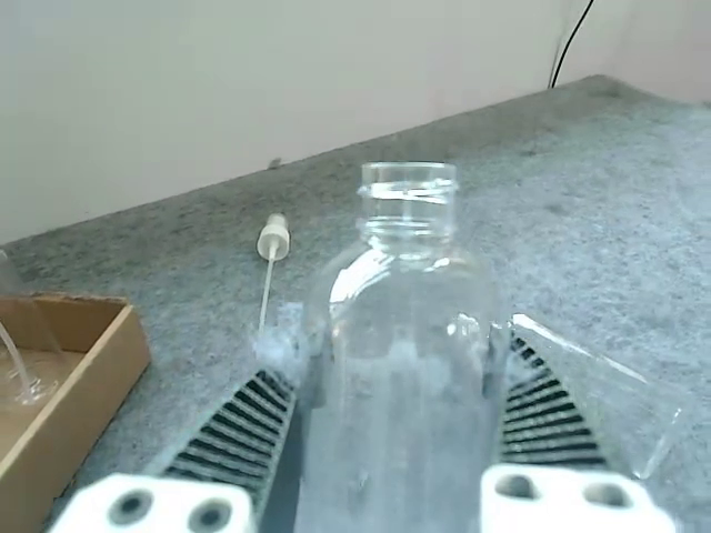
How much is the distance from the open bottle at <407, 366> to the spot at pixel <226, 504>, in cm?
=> 4 cm
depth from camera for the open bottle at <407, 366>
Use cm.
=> 10 cm
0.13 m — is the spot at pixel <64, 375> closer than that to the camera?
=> no
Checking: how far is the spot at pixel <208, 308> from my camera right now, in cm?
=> 33 cm
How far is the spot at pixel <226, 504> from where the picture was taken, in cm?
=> 8 cm
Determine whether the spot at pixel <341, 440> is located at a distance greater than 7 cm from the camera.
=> yes
